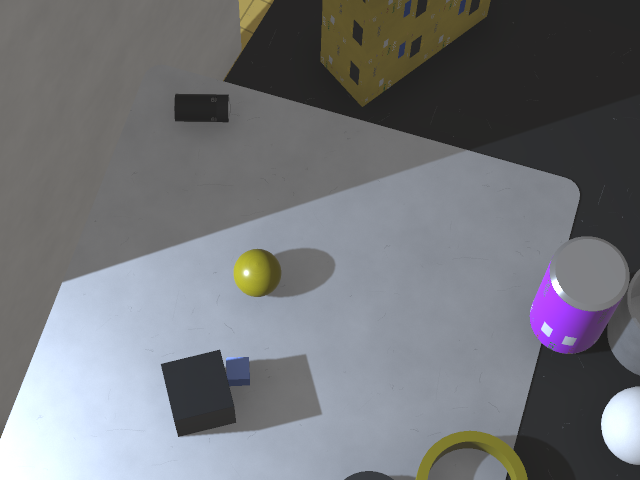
* **the spot at (207, 361) distance to camera (feet):** 4
* **depth reading for the can @ (579, 294) (feet):** 4
* **depth to the ball @ (257, 272) (feet):** 4
* **the battery @ (201, 108) z-depth (feet):** 5
* **measured depth of the block @ (199, 393) (feet):** 4
* **depth at the spot at (551, 344) (feet):** 4
* **depth to the spot at (255, 397) (feet):** 4
